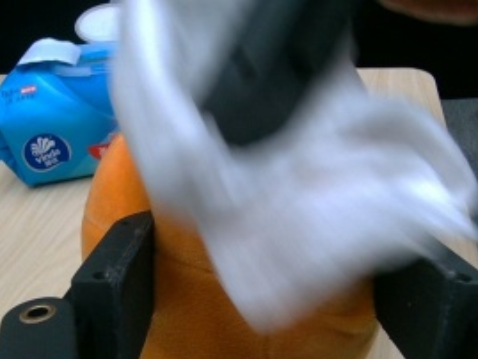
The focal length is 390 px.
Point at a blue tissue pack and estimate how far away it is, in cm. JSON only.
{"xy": [50, 116], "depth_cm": 27.6}
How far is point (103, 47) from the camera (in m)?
0.32
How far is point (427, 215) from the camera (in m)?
0.08
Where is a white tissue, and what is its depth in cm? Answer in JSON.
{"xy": [322, 205], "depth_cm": 7.3}
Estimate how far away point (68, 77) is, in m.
0.28
